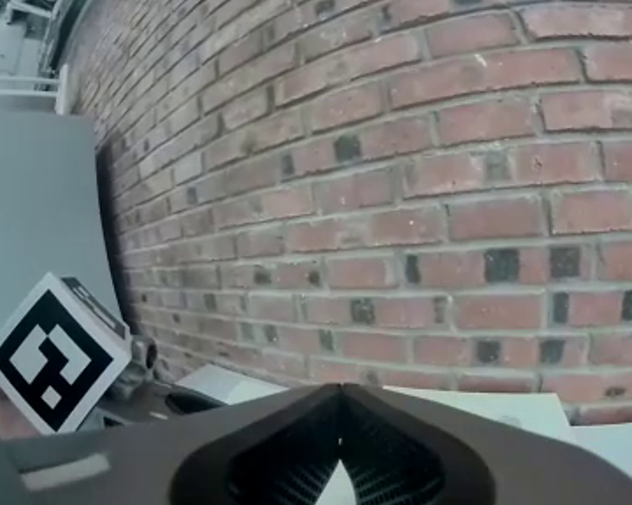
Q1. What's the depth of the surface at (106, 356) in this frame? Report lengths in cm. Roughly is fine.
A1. Along the camera's viewing axis, the surface at (106, 356) is 11 centimetres out.

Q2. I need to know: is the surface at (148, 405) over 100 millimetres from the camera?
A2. yes

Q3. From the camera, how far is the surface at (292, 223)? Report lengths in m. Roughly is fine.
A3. From where the picture was taken, the surface at (292, 223) is about 0.42 metres away.

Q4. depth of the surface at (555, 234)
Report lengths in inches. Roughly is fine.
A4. The surface at (555, 234) appears at a camera distance of 9 inches.

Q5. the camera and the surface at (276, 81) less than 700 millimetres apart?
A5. yes

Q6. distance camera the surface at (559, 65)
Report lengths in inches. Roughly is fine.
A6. From the lens, the surface at (559, 65) is about 8 inches away.

